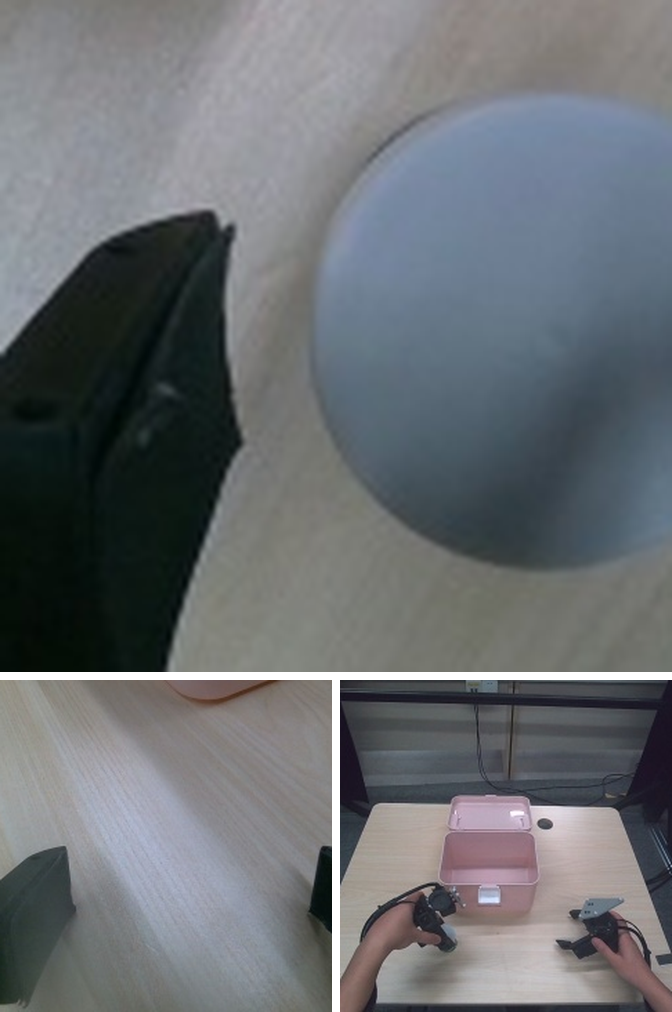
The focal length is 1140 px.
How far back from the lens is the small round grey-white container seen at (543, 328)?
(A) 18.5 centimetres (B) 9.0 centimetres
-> (B) 9.0 centimetres
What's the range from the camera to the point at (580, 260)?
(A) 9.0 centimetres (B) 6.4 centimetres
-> (A) 9.0 centimetres
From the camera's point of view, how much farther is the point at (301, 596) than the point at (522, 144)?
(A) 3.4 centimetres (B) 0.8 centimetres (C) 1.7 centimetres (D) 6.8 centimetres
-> (D) 6.8 centimetres
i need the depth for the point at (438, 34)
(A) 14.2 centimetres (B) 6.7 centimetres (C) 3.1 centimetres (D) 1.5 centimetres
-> (A) 14.2 centimetres
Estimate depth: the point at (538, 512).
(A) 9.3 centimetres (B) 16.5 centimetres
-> (A) 9.3 centimetres
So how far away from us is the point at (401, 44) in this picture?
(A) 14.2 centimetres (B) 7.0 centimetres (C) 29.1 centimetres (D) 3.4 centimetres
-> (A) 14.2 centimetres
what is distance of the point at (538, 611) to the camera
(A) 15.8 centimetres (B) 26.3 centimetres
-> (A) 15.8 centimetres
